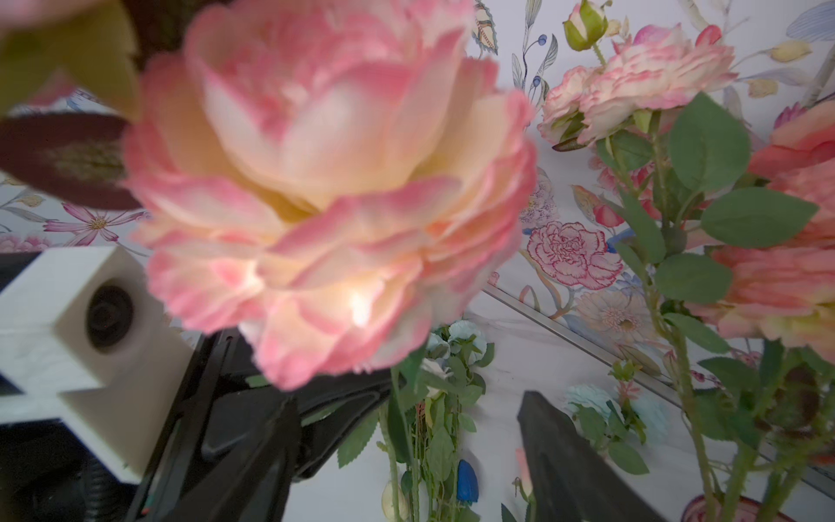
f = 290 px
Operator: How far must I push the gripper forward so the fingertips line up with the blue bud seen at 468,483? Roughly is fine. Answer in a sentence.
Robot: The forward offset of the blue bud seen at 468,483 from the gripper's fingertips along the tool axis is 16 centimetres.
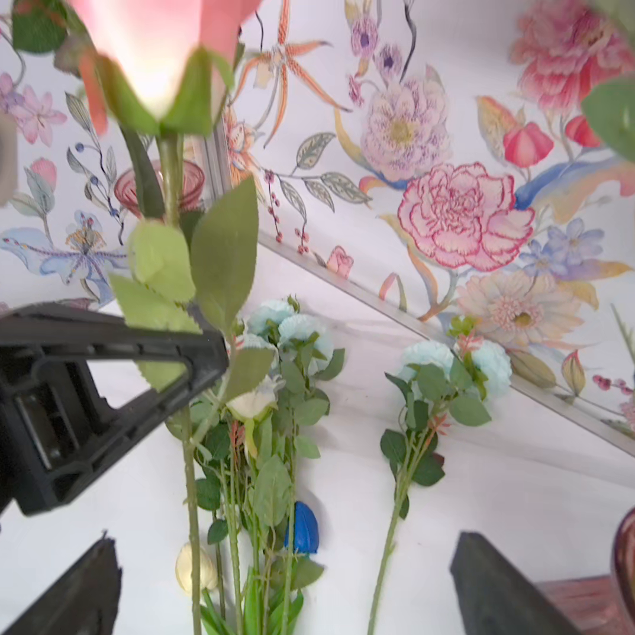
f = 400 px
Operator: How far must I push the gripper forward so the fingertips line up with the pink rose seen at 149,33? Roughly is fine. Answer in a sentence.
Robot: The forward offset of the pink rose seen at 149,33 from the gripper's fingertips along the tool axis is 7 centimetres.
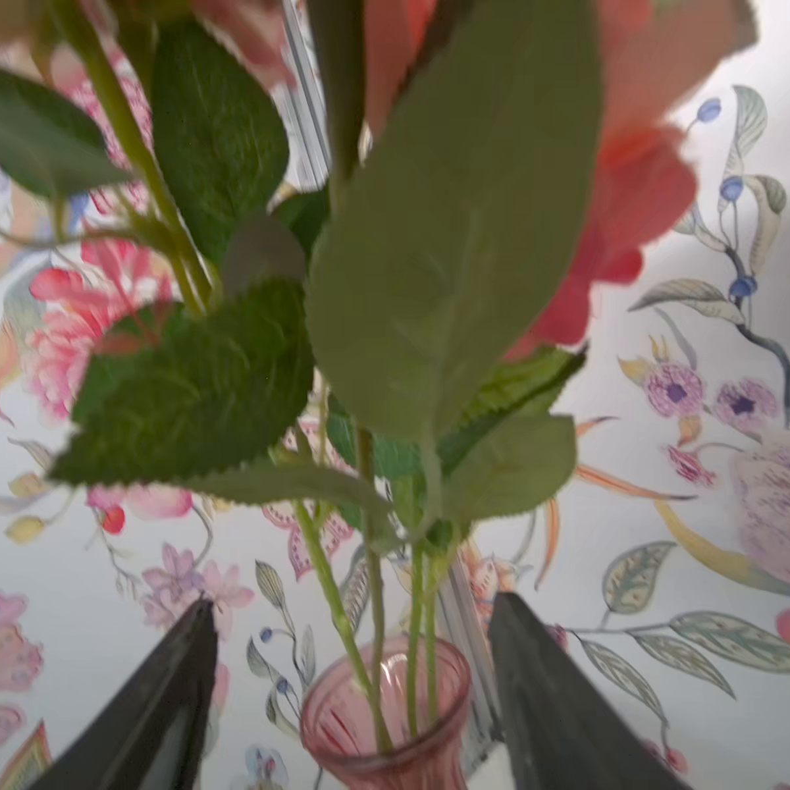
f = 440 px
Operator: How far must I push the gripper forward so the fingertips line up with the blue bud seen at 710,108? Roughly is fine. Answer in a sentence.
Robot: The forward offset of the blue bud seen at 710,108 from the gripper's fingertips along the tool axis is 25 centimetres.
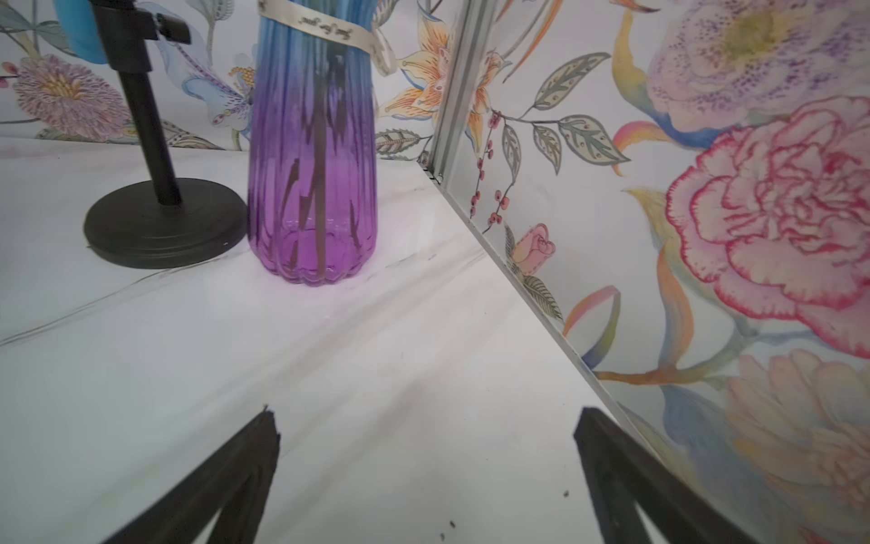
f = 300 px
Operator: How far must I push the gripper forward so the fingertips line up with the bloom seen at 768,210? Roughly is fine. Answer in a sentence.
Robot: The forward offset of the bloom seen at 768,210 from the gripper's fingertips along the tool axis is 13 centimetres.
